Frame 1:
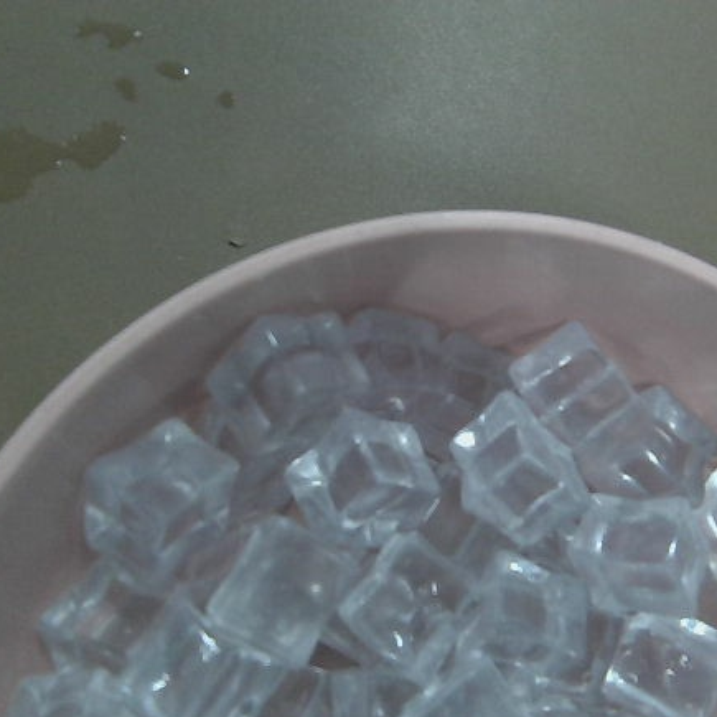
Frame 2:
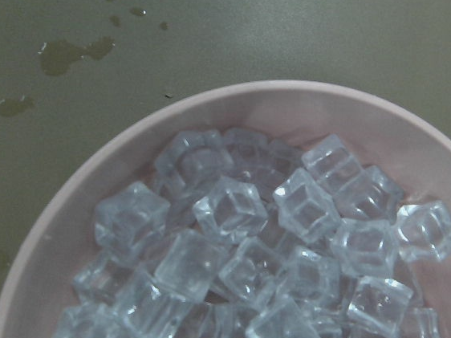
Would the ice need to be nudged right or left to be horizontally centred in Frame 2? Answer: left
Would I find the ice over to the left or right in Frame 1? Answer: right
